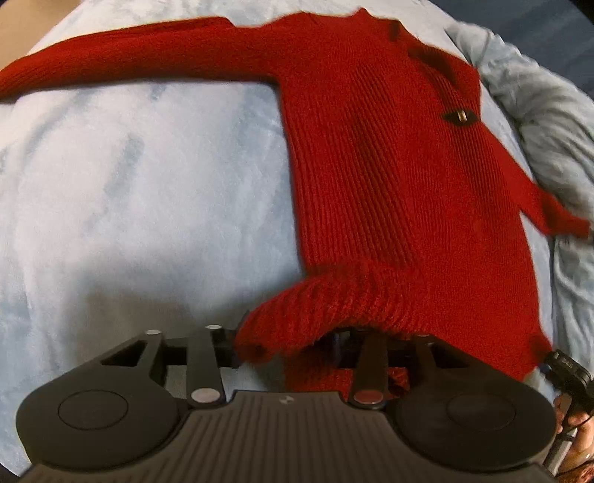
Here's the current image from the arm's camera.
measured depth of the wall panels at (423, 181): No wall panels in this image
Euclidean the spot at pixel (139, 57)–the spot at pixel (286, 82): 146 millimeters
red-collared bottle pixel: Red-collared bottle not found
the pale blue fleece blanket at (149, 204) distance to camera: 179 millimeters
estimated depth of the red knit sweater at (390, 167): 219 millimeters
